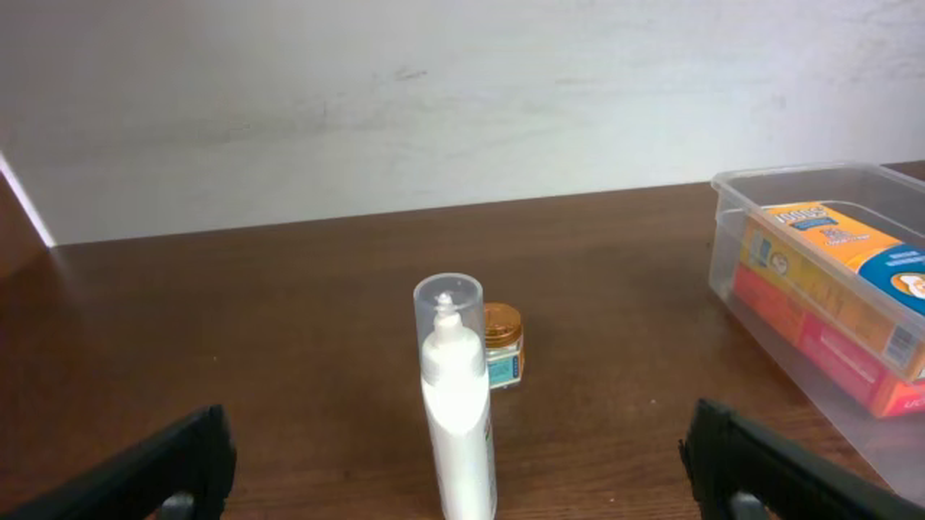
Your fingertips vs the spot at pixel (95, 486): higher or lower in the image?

Higher.

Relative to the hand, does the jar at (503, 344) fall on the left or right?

Right.

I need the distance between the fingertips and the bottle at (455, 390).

3.9in.

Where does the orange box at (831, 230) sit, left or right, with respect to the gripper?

Right.

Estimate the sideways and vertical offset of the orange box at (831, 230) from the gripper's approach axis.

Right 9.9in, down 1.9in.

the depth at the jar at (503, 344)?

12.3in.

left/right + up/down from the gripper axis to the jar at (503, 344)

Right 1.1in, down 4.5in.

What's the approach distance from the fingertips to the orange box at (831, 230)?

8.9in.

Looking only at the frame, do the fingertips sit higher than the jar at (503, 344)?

No.

